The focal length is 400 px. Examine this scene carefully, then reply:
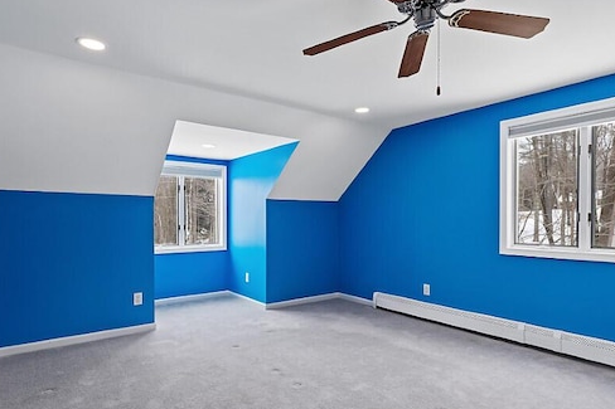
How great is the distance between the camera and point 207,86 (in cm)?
339

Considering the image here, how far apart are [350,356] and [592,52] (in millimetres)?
2869

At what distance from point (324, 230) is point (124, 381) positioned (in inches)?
133

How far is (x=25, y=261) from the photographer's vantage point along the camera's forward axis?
3.51 metres

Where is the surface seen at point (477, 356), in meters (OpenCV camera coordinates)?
(1.43, 1.29, 3.29)

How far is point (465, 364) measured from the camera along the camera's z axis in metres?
3.12

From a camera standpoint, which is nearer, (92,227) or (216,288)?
(92,227)

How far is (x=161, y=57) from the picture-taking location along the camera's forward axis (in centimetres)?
282

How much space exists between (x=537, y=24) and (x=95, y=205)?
151 inches

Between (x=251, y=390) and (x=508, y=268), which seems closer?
(x=251, y=390)

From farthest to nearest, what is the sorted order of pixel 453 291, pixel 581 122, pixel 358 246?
pixel 358 246 → pixel 453 291 → pixel 581 122

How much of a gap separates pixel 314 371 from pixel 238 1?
8.30 ft

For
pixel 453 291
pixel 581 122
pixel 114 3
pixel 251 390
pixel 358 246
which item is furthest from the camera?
pixel 358 246

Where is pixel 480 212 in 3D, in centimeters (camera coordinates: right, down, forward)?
(176, 8, 401)

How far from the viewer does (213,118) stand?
3890mm

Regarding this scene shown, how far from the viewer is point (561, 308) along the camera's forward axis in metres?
3.35

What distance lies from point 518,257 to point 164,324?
3.71 m

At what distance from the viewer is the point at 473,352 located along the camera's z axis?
338cm

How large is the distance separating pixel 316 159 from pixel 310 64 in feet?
6.75

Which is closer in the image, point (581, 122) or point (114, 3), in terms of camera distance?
point (114, 3)

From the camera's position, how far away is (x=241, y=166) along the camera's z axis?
18.8ft

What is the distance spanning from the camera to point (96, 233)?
388 centimetres

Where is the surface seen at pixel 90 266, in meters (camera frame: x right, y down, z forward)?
(-2.09, 0.60, 3.82)
